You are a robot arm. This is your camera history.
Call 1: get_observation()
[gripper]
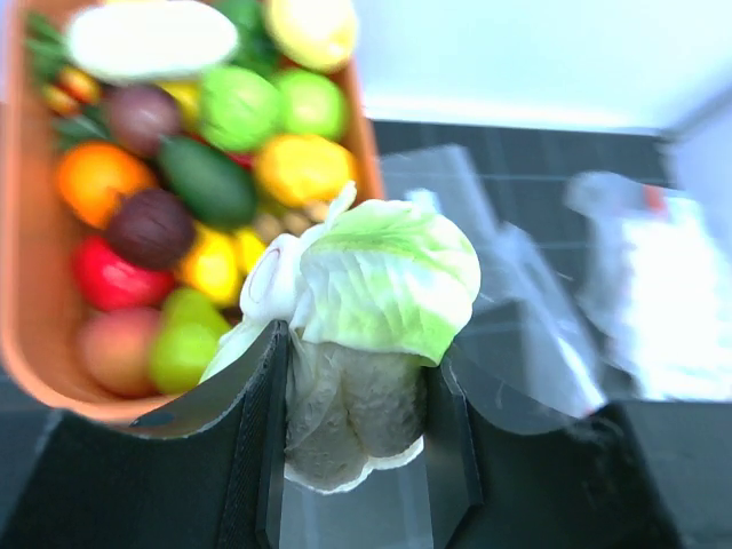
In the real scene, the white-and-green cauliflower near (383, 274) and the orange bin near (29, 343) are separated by 29.2 cm, point to point.
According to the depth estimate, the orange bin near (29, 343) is 28.8 cm from the camera.
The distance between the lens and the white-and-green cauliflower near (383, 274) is 10.6 cm.
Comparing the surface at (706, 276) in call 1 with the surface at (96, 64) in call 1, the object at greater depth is the surface at (706, 276) in call 1.
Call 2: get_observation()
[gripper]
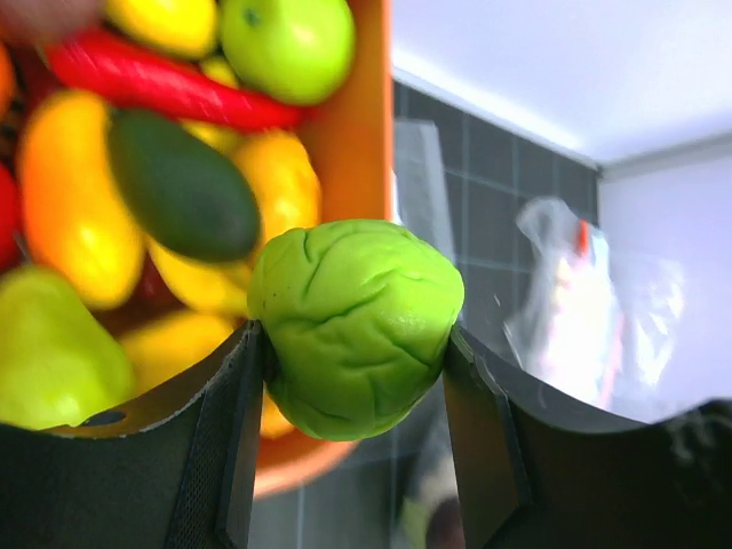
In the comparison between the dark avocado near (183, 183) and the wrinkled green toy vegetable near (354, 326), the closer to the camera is the wrinkled green toy vegetable.
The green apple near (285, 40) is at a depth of 24.8 cm.
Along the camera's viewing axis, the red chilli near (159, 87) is 23.7 cm out.
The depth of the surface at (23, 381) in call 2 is 18.9 cm.
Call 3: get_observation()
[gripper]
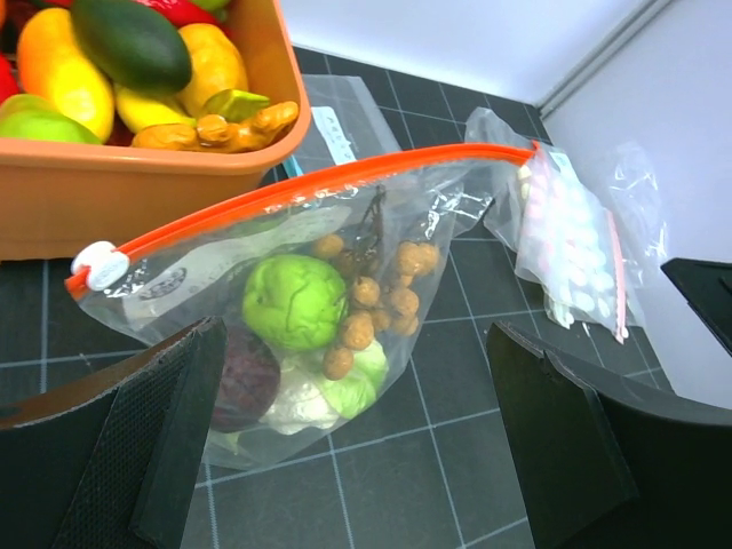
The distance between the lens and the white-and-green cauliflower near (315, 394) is 31.1 cm.
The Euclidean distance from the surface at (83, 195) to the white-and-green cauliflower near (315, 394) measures 19.0 cm.
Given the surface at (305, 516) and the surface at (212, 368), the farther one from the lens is the surface at (305, 516).
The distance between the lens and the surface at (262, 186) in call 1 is 39.0 cm.
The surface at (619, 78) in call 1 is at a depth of 63.8 cm.
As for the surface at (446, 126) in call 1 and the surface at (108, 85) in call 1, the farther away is the surface at (446, 126) in call 1.
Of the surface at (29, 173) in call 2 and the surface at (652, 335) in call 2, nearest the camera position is the surface at (29, 173) in call 2.
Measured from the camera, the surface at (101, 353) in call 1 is 35.5 cm away.
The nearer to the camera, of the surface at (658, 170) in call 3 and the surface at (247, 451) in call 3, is the surface at (247, 451) in call 3.
